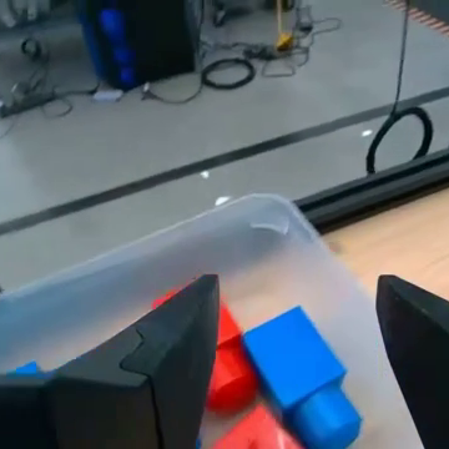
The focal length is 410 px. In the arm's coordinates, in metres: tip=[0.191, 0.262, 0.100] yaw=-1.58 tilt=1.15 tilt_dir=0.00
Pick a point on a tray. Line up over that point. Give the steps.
Tray: pixel (268, 225)
Where the gripper would land: (289, 406)
Offset right in the picture ≈ -0.007 m
Offset up in the picture ≈ 0.082 m
Picture right, in the arm's axes = (cos(yaw), sin(yaw)) = (cos(-1.58), sin(-1.58)) = (-0.009, -1.000)
Picture up, in the arm's axes = (-sin(yaw), cos(yaw)) = (1.000, -0.009)
Move = offset right × picture right + offset up × picture up = -0.007 × (-0.009, -1.000) + 0.082 × (1.000, -0.009) = (0.082, 0.006) m
Target = tip + move = (0.191, 0.262) + (0.082, 0.006) = (0.273, 0.268) m
Distance to move = √(0.082² + 0.006²) = 0.082 m
Lined up already (within 0.02 m)? 0.082 ≥ 0.02, so no
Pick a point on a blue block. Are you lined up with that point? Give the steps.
Blue block: pixel (292, 356)
Where the gripper would land: (289, 406)
Offset right in the picture ≈ 0.002 m
Offset up in the picture ≈ 0.021 m
Picture right, in the arm's axes = (cos(yaw), sin(yaw)) = (cos(-1.58), sin(-1.58)) = (-0.009, -1.000)
Picture up, in the arm's axes = (-sin(yaw), cos(yaw)) = (1.000, -0.009)
Move = offset right × picture right + offset up × picture up = 0.002 × (-0.009, -1.000) + 0.021 × (1.000, -0.009) = (0.021, -0.002) m
Target = tip + move = (0.191, 0.262) + (0.021, -0.002) = (0.212, 0.260) m
Distance to move = √(0.021² + (-0.002)²) = 0.021 m
Lined up (within 0.02 m)? 0.021 ≥ 0.02, so no
